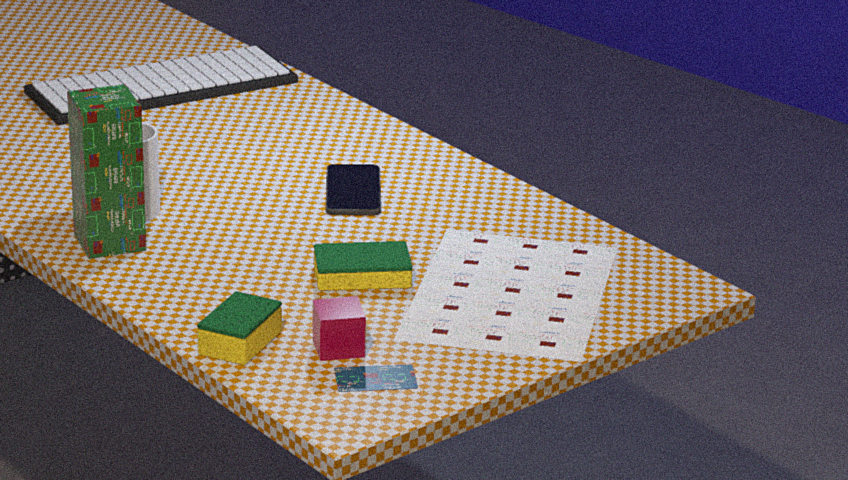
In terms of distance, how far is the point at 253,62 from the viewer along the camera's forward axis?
10.834 feet

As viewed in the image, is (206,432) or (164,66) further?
(206,432)

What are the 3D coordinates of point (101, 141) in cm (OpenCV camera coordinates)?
(-37.4, -11.4, 270.0)

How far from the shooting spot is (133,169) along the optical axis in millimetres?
2729

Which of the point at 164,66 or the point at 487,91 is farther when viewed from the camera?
the point at 487,91

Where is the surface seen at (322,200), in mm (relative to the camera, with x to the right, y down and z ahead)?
(-127, -50, 2922)

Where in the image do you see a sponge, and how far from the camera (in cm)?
(362, 265), 269.2 cm

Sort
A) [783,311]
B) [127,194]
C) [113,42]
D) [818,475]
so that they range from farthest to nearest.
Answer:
[783,311]
[818,475]
[113,42]
[127,194]

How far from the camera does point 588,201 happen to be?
15.159ft

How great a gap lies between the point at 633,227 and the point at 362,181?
5.354 ft

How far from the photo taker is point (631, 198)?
4.638 m

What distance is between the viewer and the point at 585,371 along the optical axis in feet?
8.388

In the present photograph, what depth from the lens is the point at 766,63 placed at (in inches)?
201.28

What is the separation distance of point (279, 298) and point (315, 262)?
0.237ft

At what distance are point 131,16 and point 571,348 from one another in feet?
3.946

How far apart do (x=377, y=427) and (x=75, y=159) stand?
571 millimetres

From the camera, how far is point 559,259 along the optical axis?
278.2 centimetres

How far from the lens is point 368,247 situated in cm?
273.5

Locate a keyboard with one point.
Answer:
(172, 80)
